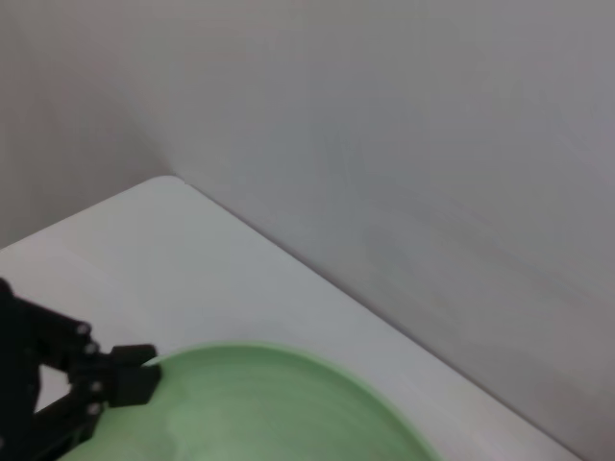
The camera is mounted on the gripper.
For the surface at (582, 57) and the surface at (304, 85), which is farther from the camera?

The surface at (304, 85) is farther.

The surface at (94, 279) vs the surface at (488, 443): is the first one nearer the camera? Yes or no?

no

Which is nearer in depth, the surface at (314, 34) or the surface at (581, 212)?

The surface at (581, 212) sits closer.

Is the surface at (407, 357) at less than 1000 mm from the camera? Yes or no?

yes

